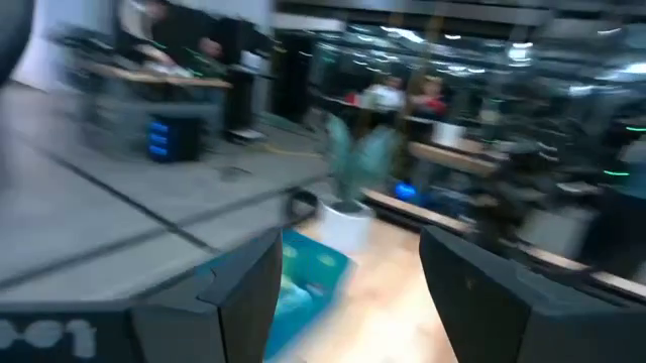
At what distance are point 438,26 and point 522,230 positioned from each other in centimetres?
474.3

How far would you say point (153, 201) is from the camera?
2.760m

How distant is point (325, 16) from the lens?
5150 millimetres

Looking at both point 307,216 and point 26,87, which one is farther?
point 26,87

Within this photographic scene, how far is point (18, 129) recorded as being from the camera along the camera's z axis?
12.313ft

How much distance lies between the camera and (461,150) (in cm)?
225.0

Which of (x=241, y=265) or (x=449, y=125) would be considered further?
(x=449, y=125)

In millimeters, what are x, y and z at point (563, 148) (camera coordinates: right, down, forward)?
(402, -62, 545)

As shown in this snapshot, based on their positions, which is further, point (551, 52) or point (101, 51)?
point (551, 52)

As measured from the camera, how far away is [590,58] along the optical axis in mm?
3809

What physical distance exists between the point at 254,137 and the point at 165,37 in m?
1.774

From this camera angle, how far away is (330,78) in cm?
524.1

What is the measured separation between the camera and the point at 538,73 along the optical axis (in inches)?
156.08

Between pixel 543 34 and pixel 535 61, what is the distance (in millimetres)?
403

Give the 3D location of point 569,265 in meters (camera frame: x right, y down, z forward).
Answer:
(0.526, 0.173, 0.696)

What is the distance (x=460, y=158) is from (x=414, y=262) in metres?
1.572

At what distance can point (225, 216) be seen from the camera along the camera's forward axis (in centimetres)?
276.8

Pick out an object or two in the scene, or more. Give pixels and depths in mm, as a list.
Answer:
- basket (302, 277): 513 mm
